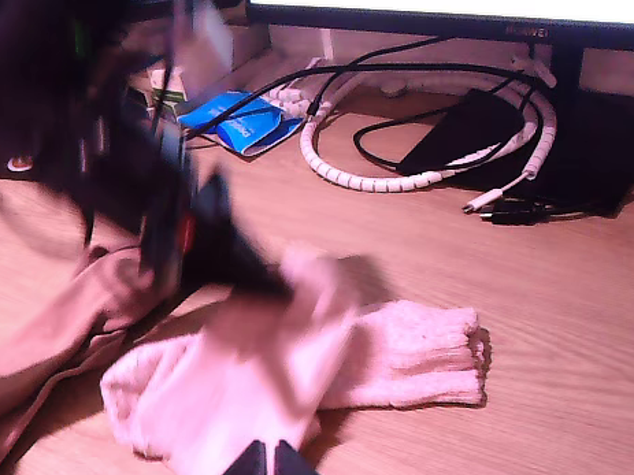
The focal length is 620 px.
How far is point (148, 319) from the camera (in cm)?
47.6
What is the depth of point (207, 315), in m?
0.466
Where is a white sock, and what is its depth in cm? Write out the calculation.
Position in the image: (225, 394)
Edge pixels: (108, 421), (435, 308)
Apparent span = √((435 - 108)² + (421 - 308)²) = 346 px
Physical span ≈ 22.0 cm
Distance from the camera = focal length × physical span / apparent span = 620 × 22.0 / 346 = 39.4 cm
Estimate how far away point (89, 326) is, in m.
0.440
